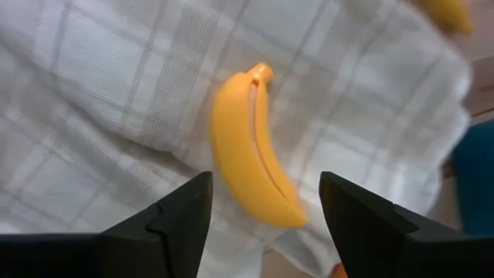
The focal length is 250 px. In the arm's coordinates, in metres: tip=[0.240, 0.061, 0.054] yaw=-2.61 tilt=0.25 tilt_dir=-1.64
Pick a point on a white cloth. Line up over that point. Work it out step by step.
White cloth: pixel (117, 66)
Spot straight below the gripper: (262, 172)
Gap right in the picture ≈ -0.073 m
Gap up in the picture ≈ 0.055 m
Picture right, in the arm's axes = (cos(yaw), sin(yaw)) = (cos(-2.61), sin(-2.61)) = (-0.862, -0.507)
Picture up, in the arm's axes = (-sin(yaw), cos(yaw)) = (0.507, -0.862)
Move = gap right × picture right + gap up × picture up = -0.073 × (-0.862, -0.507) + 0.055 × (0.507, -0.862) = (0.091, -0.010) m
Target = tip + move = (0.240, 0.061) + (0.091, -0.010) = (0.331, 0.051) m
Distance to move = √(0.091² + (-0.010)²) = 0.092 m
Lined up already (within 0.02 m)? 0.092 ≥ 0.02, so no
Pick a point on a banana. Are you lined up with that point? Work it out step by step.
Banana: pixel (261, 188)
Spot straight below the gripper: (262, 172)
Gap right in the picture ≈ 0.000 m
Gap up in the picture ≈ -0.010 m
Picture right, in the arm's axes = (cos(yaw), sin(yaw)) = (cos(-2.61), sin(-2.61)) = (-0.862, -0.507)
Picture up, in the arm's axes = (-sin(yaw), cos(yaw)) = (0.507, -0.862)
Move = gap right × picture right + gap up × picture up = 0.000 × (-0.862, -0.507) + (-0.010) × (0.507, -0.862) = (-0.005, 0.009) m
Target = tip + move = (0.240, 0.061) + (-0.005, 0.009) = (0.235, 0.070) m
Distance to move = √((-0.005)² + 0.009²) = 0.010 m
Lined up (within 0.02 m)? 0.010 < 0.02, so yes
